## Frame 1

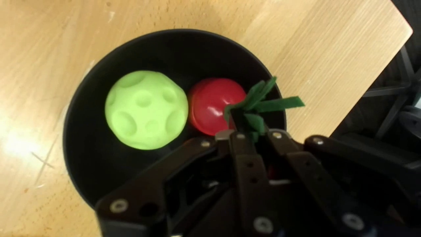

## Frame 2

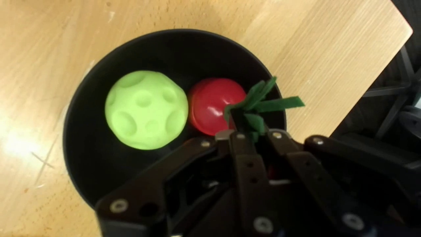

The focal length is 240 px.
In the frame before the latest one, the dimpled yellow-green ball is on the left.
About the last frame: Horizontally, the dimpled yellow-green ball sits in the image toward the left.
